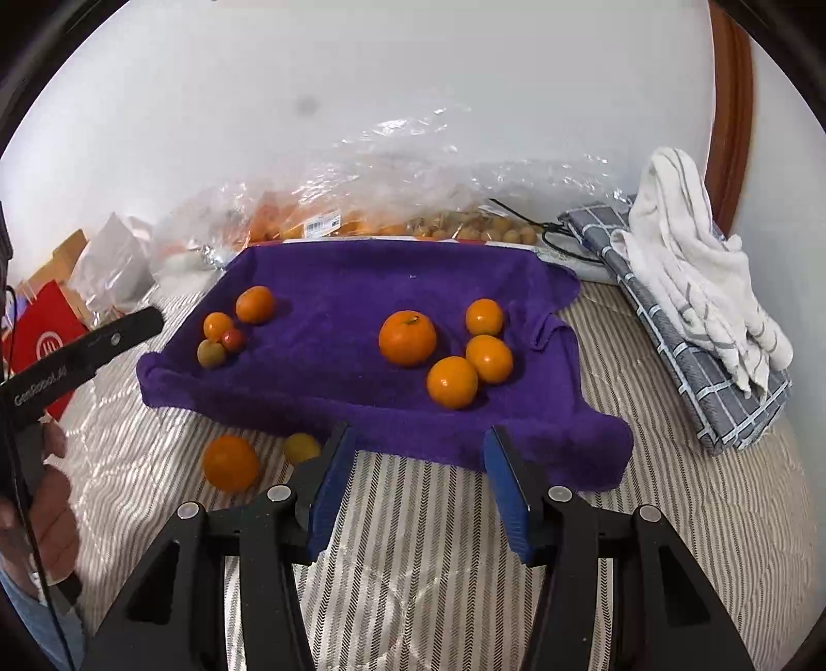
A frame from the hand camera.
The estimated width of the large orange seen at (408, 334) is 0.042 m.
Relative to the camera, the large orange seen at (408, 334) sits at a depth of 0.223 m.
